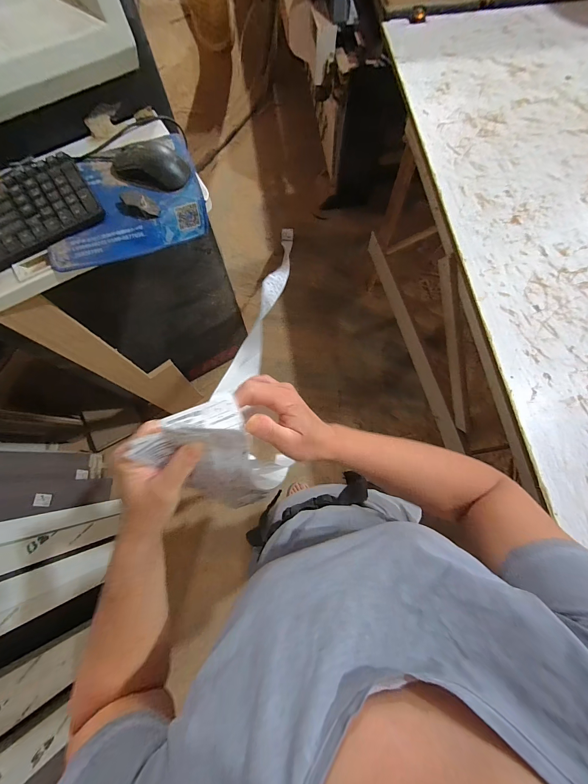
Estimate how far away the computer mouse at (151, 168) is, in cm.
45.8
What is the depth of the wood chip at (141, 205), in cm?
44.4
